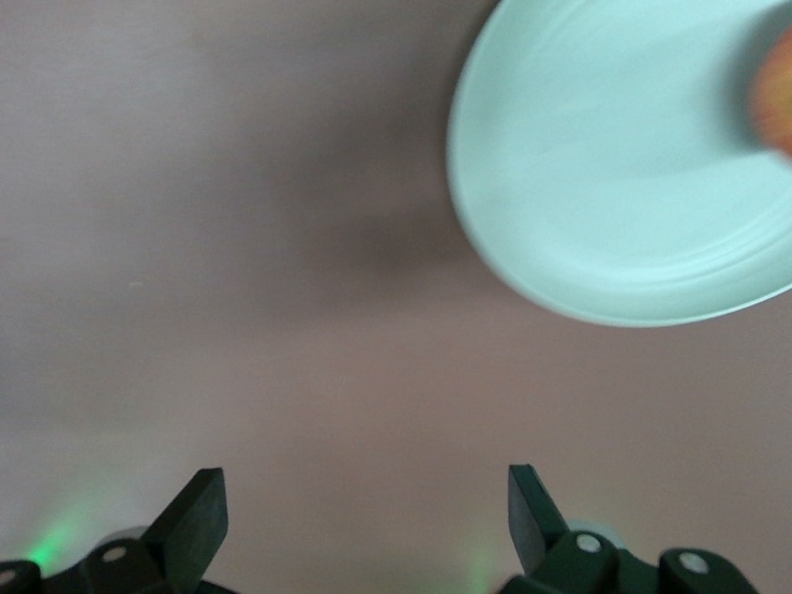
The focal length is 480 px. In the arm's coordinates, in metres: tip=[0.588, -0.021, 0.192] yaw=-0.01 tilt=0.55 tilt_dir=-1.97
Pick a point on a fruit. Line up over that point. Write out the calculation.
Fruit: at (772, 105)
Spot straight below the gripper: (442, 225)
Offset right in the image ~ 0.142 m
Offset up in the image ~ 0.092 m
Image right, in the arm's axes = (cos(yaw), sin(yaw)) = (cos(-0.01), sin(-0.01)) = (1.000, -0.010)
Image up, in the arm's axes = (-sin(yaw), cos(yaw)) = (0.010, 1.000)
Move = offset right * image right + offset up * image up = 0.142 * (1.000, -0.010) + 0.092 * (0.010, 1.000) = (0.143, 0.091) m
Target = tip + move = (0.588, -0.021) + (0.143, 0.091) = (0.731, 0.070) m
Length of the move = sqrt(0.143**2 + 0.091**2) = 0.169 m
Lined up already (within 0.02 m)? 0.169 >= 0.02, so no
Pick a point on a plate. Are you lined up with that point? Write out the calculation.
Plate: at (606, 187)
Spot straight below the gripper: (442, 225)
Offset right in the image ~ 0.095 m
Offset up in the image ~ 0.035 m
Image right, in the arm's axes = (cos(yaw), sin(yaw)) = (cos(-0.01), sin(-0.01)) = (1.000, -0.010)
Image up, in the arm's axes = (-sin(yaw), cos(yaw)) = (0.010, 1.000)
Move = offset right * image right + offset up * image up = 0.095 * (1.000, -0.010) + 0.035 * (0.010, 1.000) = (0.095, 0.034) m
Target = tip + move = (0.588, -0.021) + (0.095, 0.034) = (0.683, 0.013) m
Length of the move = sqrt(0.095**2 + 0.034**2) = 0.101 m
Lined up (within 0.02 m)? 0.101 >= 0.02, so no
